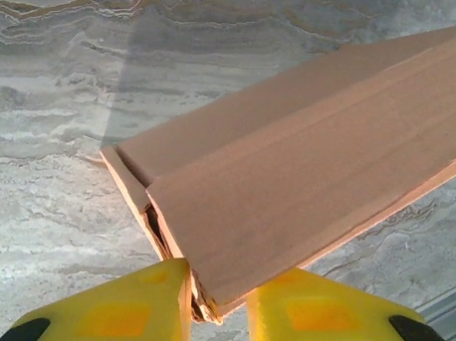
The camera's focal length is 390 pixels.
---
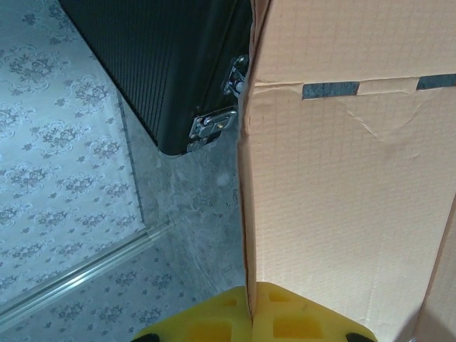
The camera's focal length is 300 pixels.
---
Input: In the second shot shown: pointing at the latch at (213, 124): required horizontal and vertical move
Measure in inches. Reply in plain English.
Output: Correction is 1.1 inches to the left and 0.6 inches up.
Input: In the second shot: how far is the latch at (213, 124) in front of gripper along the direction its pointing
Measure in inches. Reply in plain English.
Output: About 6.4 inches, forward only.
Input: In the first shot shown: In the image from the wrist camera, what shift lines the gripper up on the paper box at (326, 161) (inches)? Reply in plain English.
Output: Go 1.1 inches to the right and 0.9 inches up.
